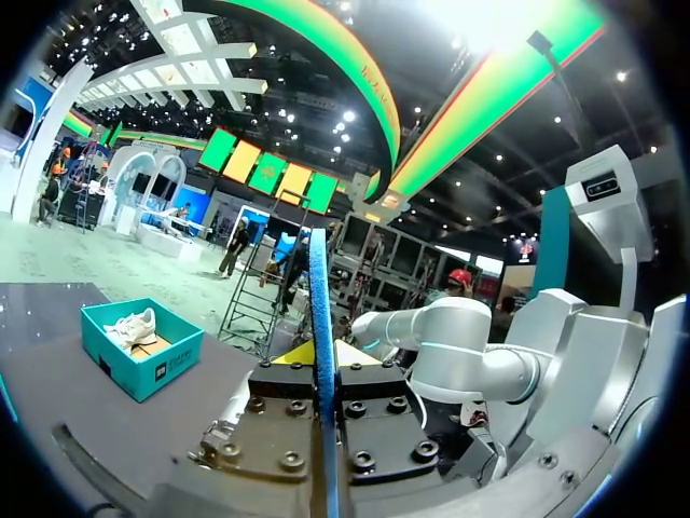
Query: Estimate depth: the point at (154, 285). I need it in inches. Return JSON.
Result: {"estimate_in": 112.2}
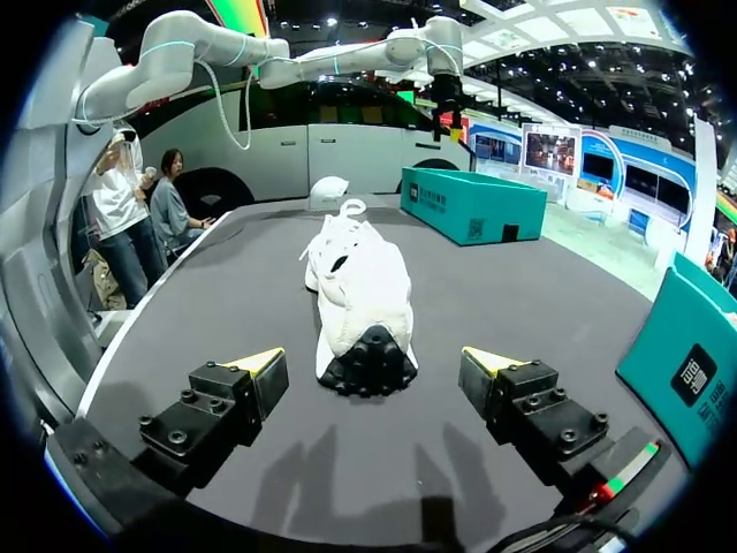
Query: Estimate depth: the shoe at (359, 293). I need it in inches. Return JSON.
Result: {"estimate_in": 6.4}
